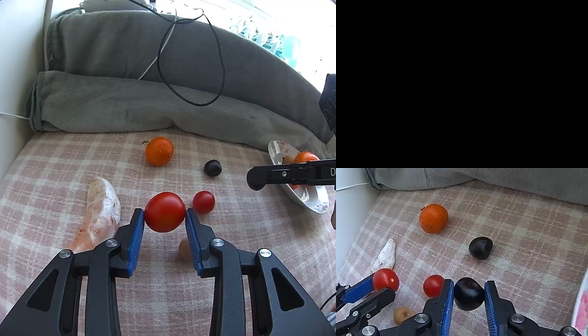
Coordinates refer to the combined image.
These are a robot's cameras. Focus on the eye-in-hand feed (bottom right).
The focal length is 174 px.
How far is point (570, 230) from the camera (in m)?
0.15
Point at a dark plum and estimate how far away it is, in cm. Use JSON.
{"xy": [468, 294], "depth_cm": 11.6}
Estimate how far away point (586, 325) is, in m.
0.09
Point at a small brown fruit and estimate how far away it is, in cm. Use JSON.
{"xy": [403, 314], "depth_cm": 16.5}
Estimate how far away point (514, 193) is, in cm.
19.5
